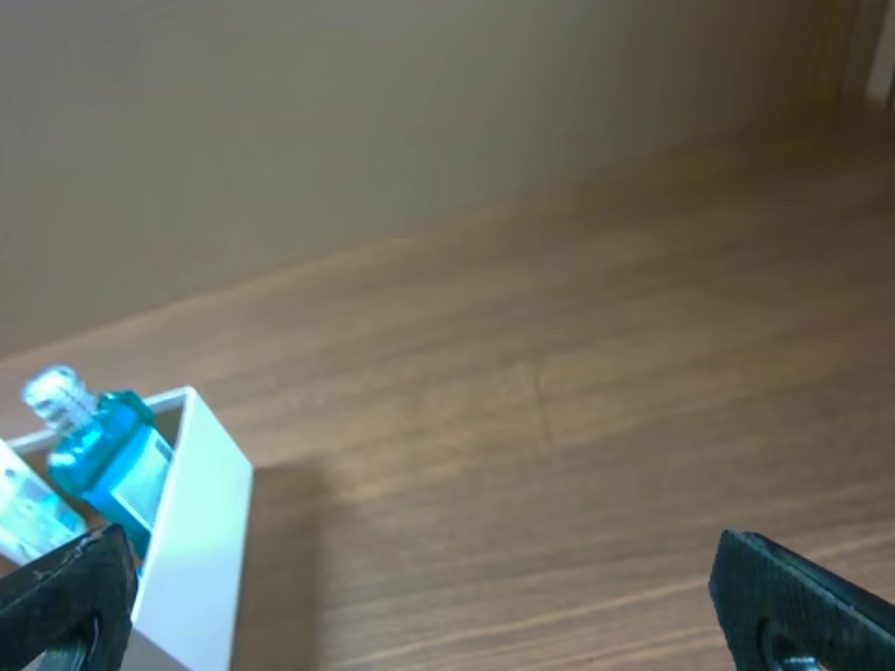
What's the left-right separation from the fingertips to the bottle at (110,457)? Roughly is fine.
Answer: 22cm left
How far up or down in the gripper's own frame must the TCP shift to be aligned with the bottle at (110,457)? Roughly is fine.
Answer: 17cm down
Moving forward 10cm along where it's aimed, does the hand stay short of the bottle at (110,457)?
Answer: Yes
